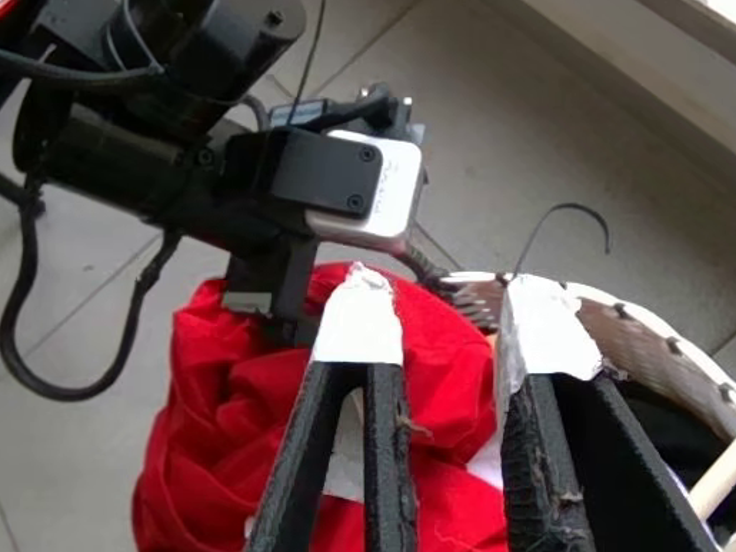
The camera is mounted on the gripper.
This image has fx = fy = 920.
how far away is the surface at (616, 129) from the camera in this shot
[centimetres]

97.1

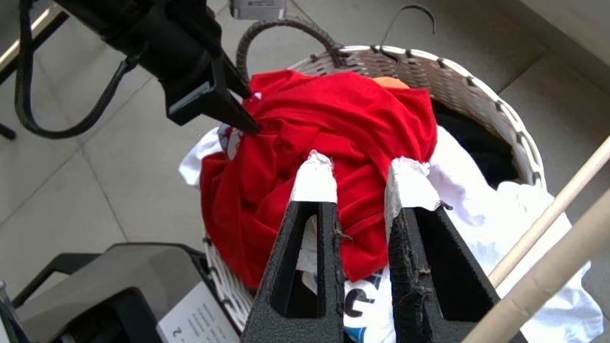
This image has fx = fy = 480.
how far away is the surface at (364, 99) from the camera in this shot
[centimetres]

45.6

